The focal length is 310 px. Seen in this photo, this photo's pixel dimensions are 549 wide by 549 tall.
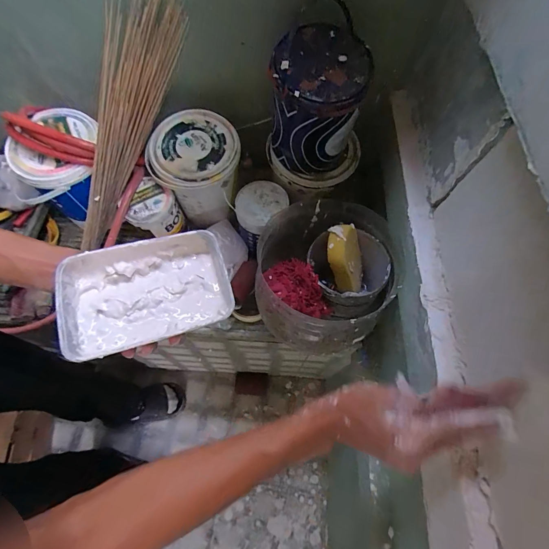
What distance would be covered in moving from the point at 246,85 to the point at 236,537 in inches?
47.45

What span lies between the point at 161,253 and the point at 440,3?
455 mm

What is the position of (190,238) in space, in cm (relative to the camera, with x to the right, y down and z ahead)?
(-9.8, -4.2, 36.2)

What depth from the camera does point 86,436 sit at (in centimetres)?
99.5

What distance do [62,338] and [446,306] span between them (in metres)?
0.452

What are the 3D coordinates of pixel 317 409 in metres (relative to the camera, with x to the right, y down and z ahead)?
(0.044, 0.139, 0.318)

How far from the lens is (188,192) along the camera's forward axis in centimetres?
61.5

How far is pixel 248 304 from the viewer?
64.8 centimetres

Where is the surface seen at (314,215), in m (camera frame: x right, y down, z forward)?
(0.075, -0.111, 0.581)

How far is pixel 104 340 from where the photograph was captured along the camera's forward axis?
1.055 ft

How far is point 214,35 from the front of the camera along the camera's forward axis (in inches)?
22.56

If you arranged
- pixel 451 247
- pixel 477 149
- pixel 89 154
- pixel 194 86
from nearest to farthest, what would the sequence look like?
1. pixel 477 149
2. pixel 451 247
3. pixel 89 154
4. pixel 194 86

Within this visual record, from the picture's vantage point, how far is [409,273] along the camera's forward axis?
0.474m

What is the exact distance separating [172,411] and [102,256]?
0.856 metres

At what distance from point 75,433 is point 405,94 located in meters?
1.279

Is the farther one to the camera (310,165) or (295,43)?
(310,165)

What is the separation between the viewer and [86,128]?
1.971 ft

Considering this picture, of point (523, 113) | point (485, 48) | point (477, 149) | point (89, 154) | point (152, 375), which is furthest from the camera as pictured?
point (152, 375)

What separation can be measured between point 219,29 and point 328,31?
225mm

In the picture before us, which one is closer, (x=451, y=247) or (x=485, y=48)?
(x=485, y=48)

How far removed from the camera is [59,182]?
571 mm

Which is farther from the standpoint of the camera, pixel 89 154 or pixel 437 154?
pixel 89 154

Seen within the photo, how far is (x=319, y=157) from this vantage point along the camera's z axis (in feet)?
1.758
